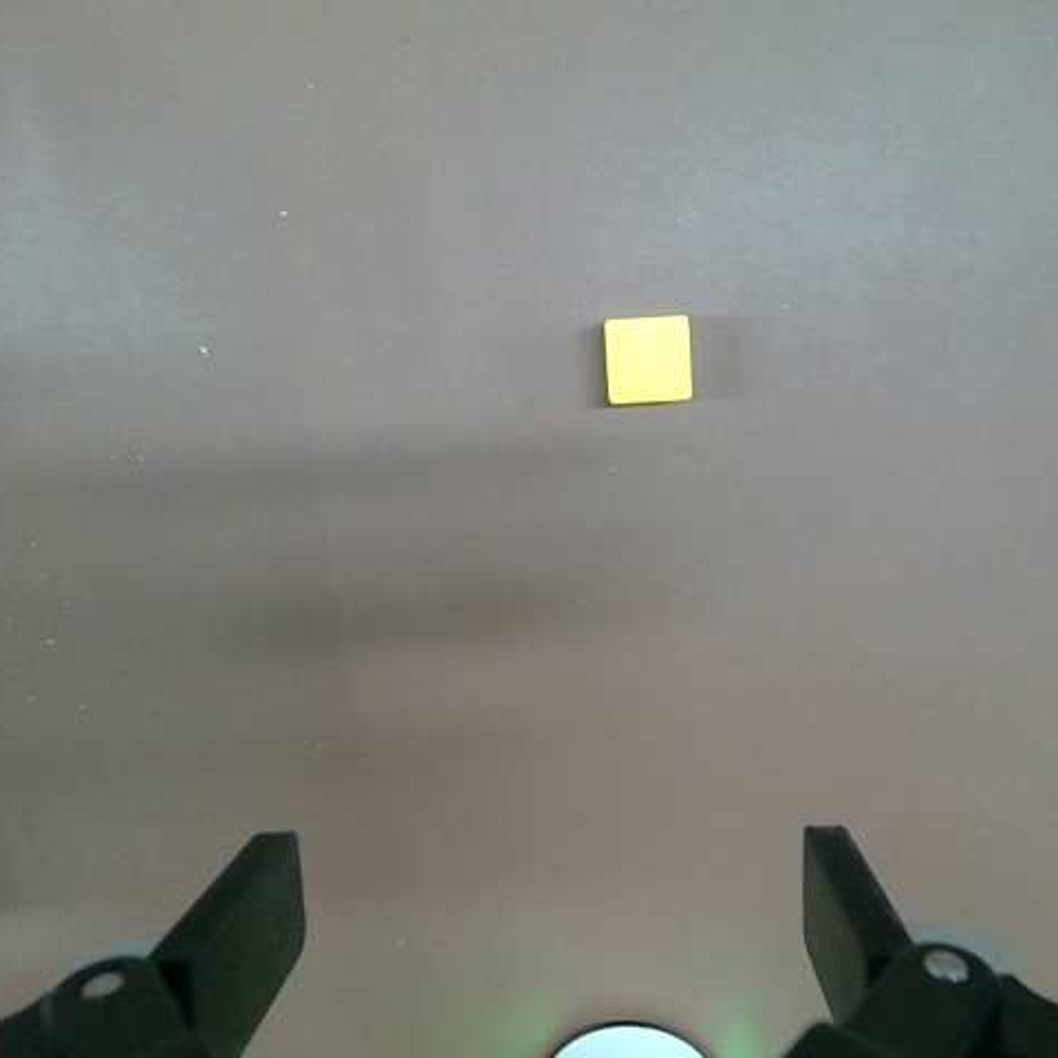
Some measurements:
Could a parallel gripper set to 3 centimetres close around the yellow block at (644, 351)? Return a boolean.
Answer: false
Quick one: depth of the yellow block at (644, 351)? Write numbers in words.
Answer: fifty centimetres
